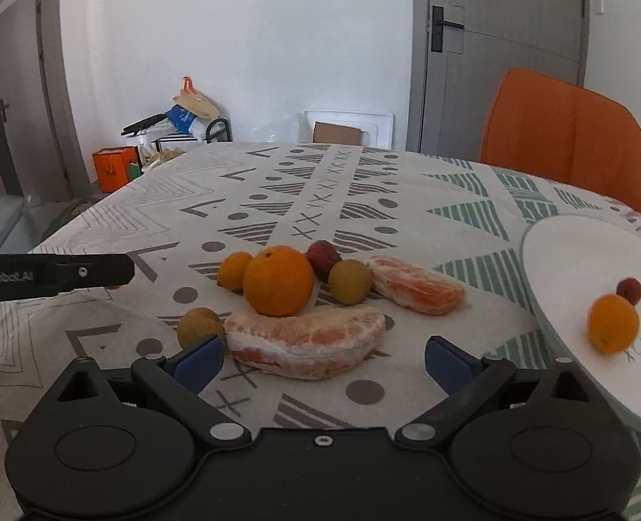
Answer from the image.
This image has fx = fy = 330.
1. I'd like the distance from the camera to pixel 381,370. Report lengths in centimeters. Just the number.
15.6
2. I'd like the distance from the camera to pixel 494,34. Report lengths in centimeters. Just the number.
105.3
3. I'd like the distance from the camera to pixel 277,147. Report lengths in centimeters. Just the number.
43.7
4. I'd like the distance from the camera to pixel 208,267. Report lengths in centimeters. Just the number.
21.9
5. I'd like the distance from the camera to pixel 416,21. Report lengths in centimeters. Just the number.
113.6
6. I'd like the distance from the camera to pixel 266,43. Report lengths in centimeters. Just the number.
138.7
